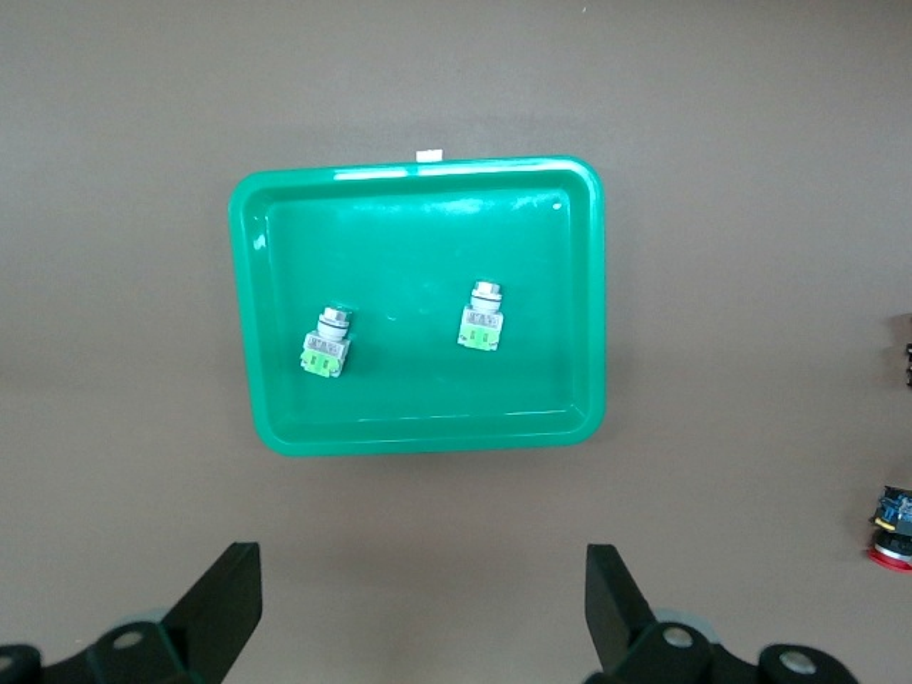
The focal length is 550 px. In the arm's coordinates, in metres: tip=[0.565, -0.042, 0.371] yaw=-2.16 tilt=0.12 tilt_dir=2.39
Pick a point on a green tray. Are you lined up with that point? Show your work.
Green tray: pixel (391, 242)
Where the gripper would land: (457, 331)
Error right in the picture ≈ -0.061 m
Error up in the picture ≈ 0.086 m
Picture right, in the arm's axes = (cos(yaw), sin(yaw)) = (cos(-2.16), sin(-2.16)) = (-0.556, -0.831)
Picture up, in the arm's axes = (-sin(yaw), cos(yaw)) = (0.831, -0.556)
Move = error right * picture right + error up * picture up = -0.061 * (-0.556, -0.831) + 0.086 * (0.831, -0.556) = (0.105, 0.003) m
New position = tip + move = (0.565, -0.042) + (0.105, 0.003) = (0.670, -0.039) m
Length of the move = sqrt(0.105^2 + 0.003^2) = 0.105 m
Lined up (within 0.02 m)? 0.105 >= 0.02, so no
